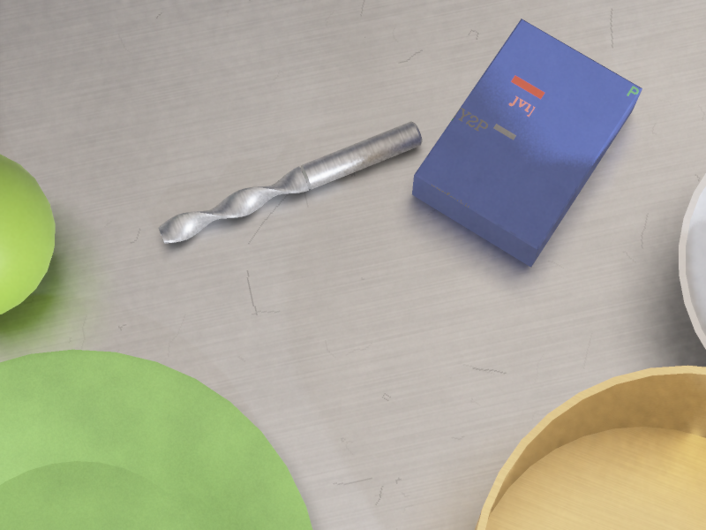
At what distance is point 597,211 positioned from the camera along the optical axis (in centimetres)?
68.9

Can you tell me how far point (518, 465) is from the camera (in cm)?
59.9

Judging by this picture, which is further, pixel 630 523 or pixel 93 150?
pixel 93 150

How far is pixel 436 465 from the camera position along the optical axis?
25.70 inches

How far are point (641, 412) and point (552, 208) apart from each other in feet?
0.33

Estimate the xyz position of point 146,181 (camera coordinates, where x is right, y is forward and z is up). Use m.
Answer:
(-0.097, 0.694, 0.039)

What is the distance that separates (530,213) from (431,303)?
62 mm

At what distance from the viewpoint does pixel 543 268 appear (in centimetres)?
68.0

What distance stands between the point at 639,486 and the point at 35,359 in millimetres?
270

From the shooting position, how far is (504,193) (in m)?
0.66

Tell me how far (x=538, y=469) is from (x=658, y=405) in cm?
6.4

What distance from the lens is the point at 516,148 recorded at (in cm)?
66.9

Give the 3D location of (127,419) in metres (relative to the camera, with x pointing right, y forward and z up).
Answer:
(-0.099, 0.647, -0.068)

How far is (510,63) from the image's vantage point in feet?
2.24

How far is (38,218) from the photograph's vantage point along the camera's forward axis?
0.63m

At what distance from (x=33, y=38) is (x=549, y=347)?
0.29 m

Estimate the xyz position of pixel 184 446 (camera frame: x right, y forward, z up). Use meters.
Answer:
(-0.073, 0.644, -0.079)

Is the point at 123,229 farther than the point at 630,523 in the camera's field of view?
Yes

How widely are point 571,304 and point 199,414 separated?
177mm

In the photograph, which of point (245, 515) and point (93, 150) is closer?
point (245, 515)

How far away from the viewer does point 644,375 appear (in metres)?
0.57
